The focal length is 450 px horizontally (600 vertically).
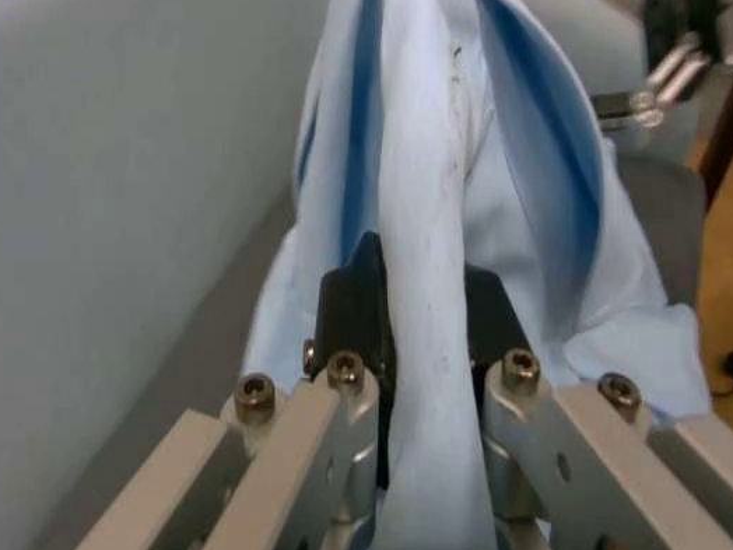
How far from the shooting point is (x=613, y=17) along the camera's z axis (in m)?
0.567

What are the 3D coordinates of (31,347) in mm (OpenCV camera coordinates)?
(-358, 58, 473)

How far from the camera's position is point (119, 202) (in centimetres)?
53.2

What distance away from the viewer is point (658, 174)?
25.52 inches

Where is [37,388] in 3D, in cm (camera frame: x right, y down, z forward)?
(-36.1, 9.3, 48.6)

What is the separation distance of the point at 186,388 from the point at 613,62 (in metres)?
0.641

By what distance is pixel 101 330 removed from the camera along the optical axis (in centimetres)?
54.3

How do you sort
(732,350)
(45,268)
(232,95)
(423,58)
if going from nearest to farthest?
(423,58)
(45,268)
(232,95)
(732,350)

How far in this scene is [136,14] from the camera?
1.671 feet

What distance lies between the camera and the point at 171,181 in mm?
590

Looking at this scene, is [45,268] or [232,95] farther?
[232,95]

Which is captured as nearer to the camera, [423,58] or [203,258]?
[423,58]

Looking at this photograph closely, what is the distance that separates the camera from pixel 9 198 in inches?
16.90

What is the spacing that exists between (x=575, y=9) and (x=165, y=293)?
2.002ft

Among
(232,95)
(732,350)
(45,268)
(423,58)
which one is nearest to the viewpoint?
(423,58)

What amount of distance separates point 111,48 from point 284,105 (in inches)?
12.18

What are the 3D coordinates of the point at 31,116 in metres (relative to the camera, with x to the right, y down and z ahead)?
(-0.331, -0.117, 0.435)

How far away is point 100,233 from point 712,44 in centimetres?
60.7

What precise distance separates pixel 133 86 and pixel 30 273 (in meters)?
0.192

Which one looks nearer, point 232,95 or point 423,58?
point 423,58

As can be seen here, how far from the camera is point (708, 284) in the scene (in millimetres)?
1072

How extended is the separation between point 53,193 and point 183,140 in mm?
171

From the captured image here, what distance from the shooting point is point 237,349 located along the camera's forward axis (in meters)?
0.615
